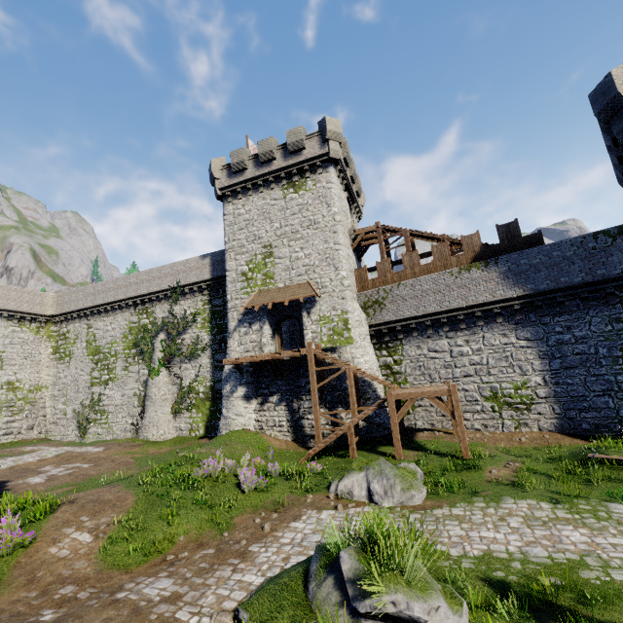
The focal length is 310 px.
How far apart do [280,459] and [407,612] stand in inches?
560

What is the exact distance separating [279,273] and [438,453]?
50.5ft

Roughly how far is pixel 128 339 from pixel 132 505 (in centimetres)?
2417

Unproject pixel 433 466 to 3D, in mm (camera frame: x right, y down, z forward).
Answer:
(5420, 6889, 13820)

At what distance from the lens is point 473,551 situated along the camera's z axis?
757cm

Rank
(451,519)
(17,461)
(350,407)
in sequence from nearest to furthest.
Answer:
1. (451,519)
2. (350,407)
3. (17,461)

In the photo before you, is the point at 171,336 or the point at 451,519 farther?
the point at 171,336

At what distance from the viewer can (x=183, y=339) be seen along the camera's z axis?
2844 cm

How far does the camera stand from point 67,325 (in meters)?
34.7

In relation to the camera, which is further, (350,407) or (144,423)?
(144,423)

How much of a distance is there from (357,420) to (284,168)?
63.1 feet

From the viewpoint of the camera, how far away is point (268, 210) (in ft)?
81.1

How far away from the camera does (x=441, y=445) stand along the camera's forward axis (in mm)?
16453

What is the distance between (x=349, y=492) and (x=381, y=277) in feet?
50.3

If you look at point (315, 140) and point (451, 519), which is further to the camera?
point (315, 140)

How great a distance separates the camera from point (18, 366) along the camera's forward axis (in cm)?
3198

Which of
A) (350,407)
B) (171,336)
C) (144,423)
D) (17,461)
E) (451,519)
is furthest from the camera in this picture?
(171,336)

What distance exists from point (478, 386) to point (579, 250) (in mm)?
9055

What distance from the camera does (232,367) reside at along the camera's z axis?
23000 mm

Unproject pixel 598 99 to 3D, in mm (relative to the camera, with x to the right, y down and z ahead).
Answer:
(13977, -10323, 15188)

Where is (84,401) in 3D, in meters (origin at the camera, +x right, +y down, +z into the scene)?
(-23.26, 9.21, 31.88)

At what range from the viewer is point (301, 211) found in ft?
77.8

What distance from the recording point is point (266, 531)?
31.6 feet
